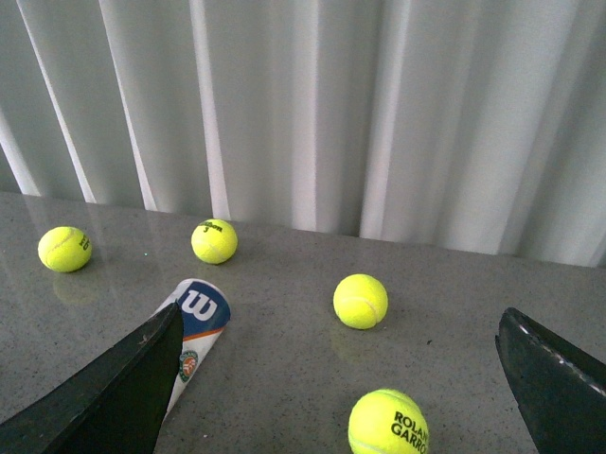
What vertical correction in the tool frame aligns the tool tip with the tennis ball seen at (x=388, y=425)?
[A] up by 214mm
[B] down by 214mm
B
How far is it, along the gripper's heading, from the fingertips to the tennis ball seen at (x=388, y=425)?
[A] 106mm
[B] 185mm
A
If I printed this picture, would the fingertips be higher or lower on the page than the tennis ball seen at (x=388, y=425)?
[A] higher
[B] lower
A
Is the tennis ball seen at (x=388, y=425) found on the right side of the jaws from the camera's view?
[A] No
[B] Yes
B
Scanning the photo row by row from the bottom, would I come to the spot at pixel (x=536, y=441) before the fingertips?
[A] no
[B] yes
B
